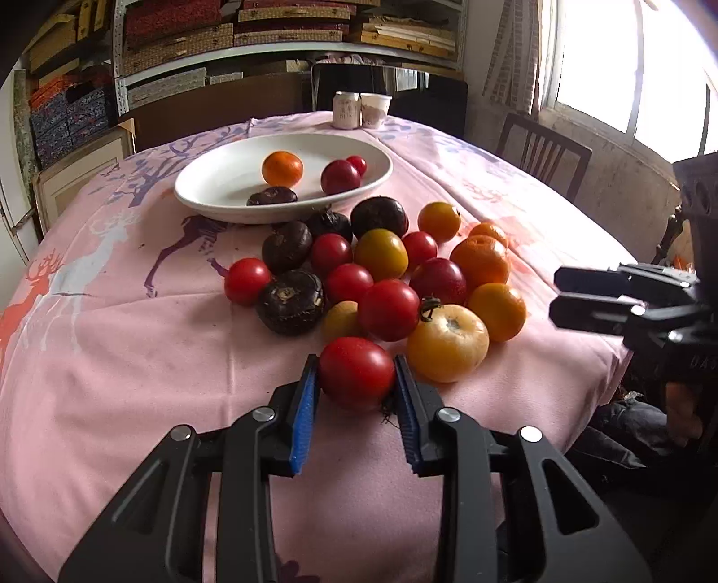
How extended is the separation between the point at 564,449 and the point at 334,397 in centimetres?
12.7

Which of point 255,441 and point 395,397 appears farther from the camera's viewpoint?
point 395,397

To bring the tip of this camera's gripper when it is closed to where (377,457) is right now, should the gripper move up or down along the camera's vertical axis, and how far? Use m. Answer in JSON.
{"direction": "down", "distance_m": 0.036}

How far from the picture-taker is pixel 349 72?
3.294 ft

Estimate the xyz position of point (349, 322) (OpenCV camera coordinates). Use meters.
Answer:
(-0.003, 0.014, 0.143)

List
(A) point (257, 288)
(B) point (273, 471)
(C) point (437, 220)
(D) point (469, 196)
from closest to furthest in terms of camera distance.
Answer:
(B) point (273, 471), (A) point (257, 288), (C) point (437, 220), (D) point (469, 196)

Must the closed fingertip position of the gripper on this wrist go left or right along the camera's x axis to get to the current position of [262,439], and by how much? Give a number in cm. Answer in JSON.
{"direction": "left", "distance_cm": 2.7}

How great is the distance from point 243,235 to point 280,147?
223mm

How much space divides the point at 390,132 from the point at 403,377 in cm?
58.9

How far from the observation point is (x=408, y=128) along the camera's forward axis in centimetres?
56.5

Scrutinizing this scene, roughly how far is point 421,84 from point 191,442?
5.523ft

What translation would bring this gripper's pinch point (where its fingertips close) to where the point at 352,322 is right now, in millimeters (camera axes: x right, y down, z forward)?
(-1, -21, 12)

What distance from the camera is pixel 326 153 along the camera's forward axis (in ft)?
1.209

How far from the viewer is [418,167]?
382 millimetres

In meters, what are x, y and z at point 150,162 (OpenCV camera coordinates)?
(-0.447, -0.291, 0.426)

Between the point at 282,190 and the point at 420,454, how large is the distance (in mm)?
233

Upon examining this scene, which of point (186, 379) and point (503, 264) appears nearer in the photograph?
point (186, 379)

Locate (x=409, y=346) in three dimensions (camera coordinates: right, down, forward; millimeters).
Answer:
(26, 25, 131)

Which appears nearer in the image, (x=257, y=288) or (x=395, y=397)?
(x=395, y=397)

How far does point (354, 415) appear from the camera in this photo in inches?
4.81

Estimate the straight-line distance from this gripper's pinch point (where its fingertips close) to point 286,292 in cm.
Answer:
6.2

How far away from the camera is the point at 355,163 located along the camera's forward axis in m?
0.298

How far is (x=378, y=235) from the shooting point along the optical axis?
0.183 meters

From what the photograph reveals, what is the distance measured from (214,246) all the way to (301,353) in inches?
5.56

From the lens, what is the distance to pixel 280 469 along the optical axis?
0.063m

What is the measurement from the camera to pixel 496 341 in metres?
0.146

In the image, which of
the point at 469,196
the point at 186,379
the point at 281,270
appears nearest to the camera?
the point at 186,379
